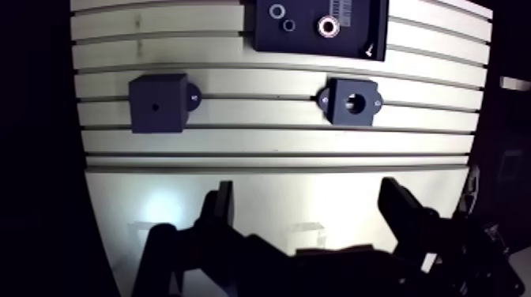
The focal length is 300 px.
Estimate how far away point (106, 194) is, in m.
0.51
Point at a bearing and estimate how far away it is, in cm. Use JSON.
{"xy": [329, 25], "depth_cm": 43.1}
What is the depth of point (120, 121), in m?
0.47
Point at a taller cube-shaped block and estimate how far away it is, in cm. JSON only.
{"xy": [158, 103], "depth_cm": 39.9}
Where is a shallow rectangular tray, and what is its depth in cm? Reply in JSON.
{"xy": [360, 40], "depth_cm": 44.7}
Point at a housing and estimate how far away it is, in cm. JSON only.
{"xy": [349, 117], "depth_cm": 47.7}
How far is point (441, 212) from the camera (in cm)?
59.8
